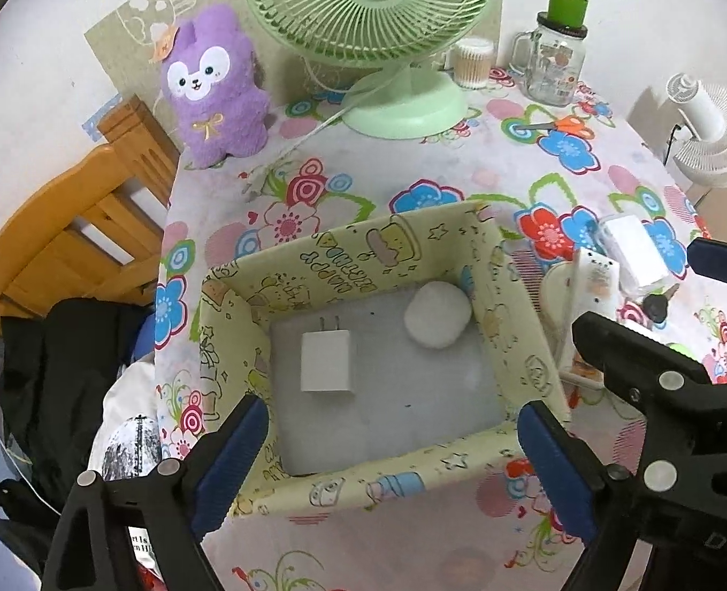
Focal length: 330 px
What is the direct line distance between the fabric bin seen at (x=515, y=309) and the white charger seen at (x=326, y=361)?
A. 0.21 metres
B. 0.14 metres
B. 0.14 metres
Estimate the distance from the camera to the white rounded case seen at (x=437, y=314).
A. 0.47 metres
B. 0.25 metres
B. 0.25 metres
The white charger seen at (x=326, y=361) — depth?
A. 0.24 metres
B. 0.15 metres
A. 0.24 metres
